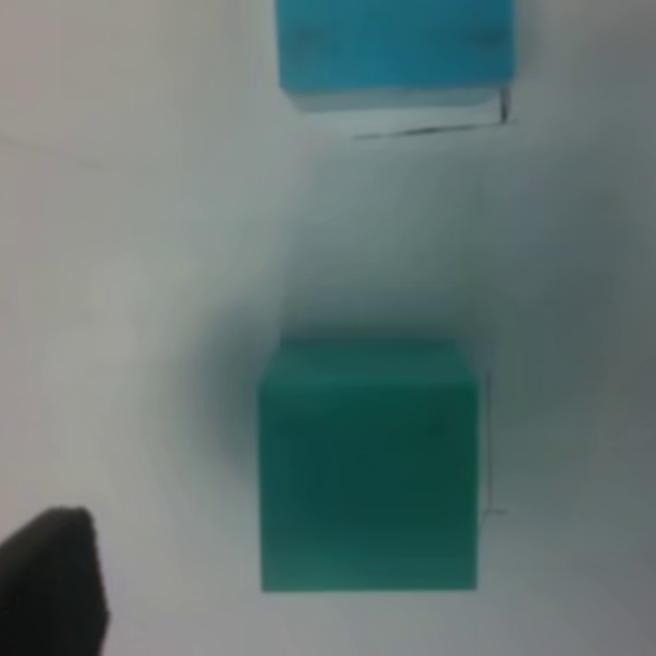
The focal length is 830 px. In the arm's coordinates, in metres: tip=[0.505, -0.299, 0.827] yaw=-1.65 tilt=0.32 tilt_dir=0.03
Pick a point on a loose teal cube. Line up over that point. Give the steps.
Loose teal cube: pixel (368, 466)
Going straight down, the gripper lands at: (384, 484)
Error right in the image ≈ -0.003 m
Error up in the image ≈ 0.004 m
Image right, in the arm's axes = (cos(yaw), sin(yaw)) = (cos(-1.65), sin(-1.65)) = (-0.079, -0.997)
Image up, in the arm's axes = (-sin(yaw), cos(yaw)) = (0.997, -0.079)
Move = error right × image right + error up × image up = -0.003 × (-0.079, -0.997) + 0.004 × (0.997, -0.079) = (0.004, 0.003) m
New position = tip + move = (0.505, -0.299) + (0.004, 0.003) = (0.509, -0.296) m
Length of the move = √(0.004² + 0.003²) = 0.005 m
Lined up before the move (within 0.02 m)? 0.005 < 0.02, so yes
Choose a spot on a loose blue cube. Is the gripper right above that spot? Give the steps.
Loose blue cube: pixel (394, 47)
Going straight down, the gripper lands at: (384, 484)
Error right in the image ≈ 0.001 m
Error up in the image ≈ 0.075 m
Image right, in the arm's axes = (cos(yaw), sin(yaw)) = (cos(-1.65), sin(-1.65)) = (-0.079, -0.997)
Image up, in the arm's axes = (-sin(yaw), cos(yaw)) = (0.997, -0.079)
Move = error right × image right + error up × image up = 0.001 × (-0.079, -0.997) + 0.075 × (0.997, -0.079) = (0.075, -0.007) m
New position = tip + move = (0.505, -0.299) + (0.075, -0.007) = (0.580, -0.306) m
Length of the move = √(0.075² + (-0.007)²) = 0.075 m
Lined up (within 0.02 m)? 0.075 ≥ 0.02, so no
